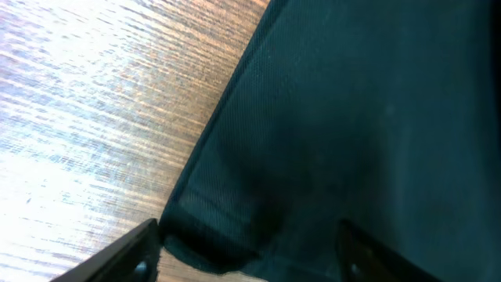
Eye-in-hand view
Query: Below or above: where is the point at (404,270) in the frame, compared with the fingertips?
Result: Below
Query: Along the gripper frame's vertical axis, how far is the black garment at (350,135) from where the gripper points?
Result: 1.0 inches up
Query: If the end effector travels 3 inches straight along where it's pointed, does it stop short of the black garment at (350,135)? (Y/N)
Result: N
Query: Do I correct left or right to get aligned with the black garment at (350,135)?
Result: Right
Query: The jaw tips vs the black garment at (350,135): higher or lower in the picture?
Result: Lower
